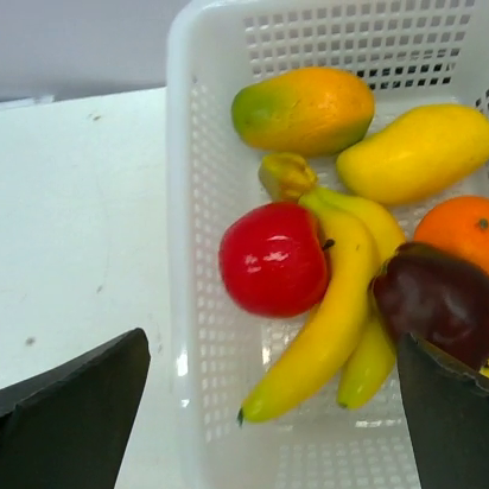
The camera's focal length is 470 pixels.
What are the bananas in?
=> The bananas are in a white plastic basket.
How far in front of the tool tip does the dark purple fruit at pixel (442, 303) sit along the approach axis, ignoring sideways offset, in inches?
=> Around 3.0 inches.
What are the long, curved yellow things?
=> Bananas, probably fake ones
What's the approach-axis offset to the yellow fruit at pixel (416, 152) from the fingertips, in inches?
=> Around 8.3 inches.
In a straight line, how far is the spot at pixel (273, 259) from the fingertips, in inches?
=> Around 6.1 inches.
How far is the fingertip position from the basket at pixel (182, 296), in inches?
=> Around 5.8 inches.
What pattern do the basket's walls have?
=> A grid of small holes
